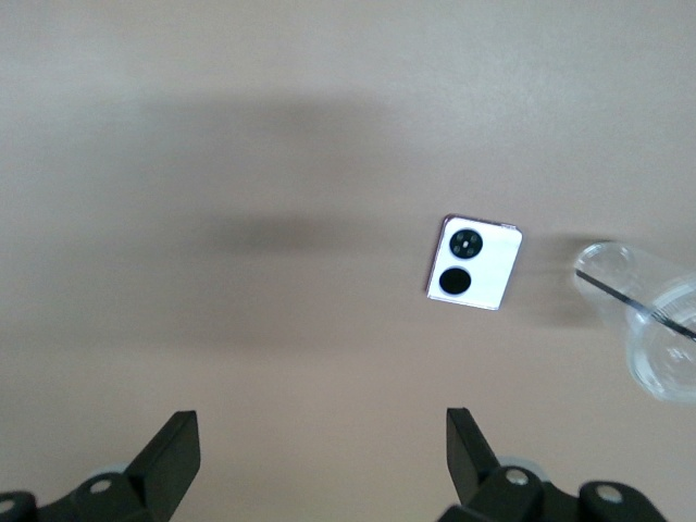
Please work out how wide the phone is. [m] ~0.08 m
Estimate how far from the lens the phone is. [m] ~0.41 m
